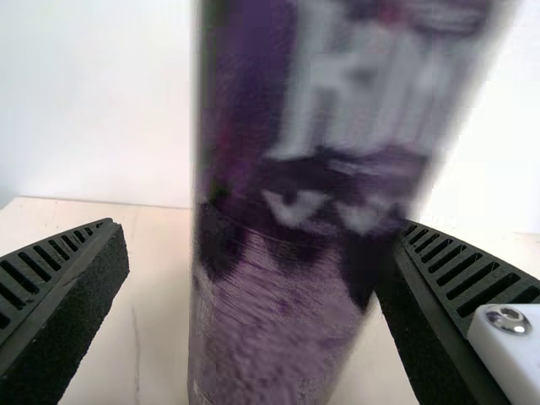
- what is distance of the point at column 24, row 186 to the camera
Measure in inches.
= 8.8
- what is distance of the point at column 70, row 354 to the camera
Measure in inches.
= 3.1
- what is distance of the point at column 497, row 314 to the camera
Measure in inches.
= 2.5
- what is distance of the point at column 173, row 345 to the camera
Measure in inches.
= 5.9
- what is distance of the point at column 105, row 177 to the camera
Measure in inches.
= 8.8
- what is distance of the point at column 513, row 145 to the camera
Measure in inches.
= 9.1
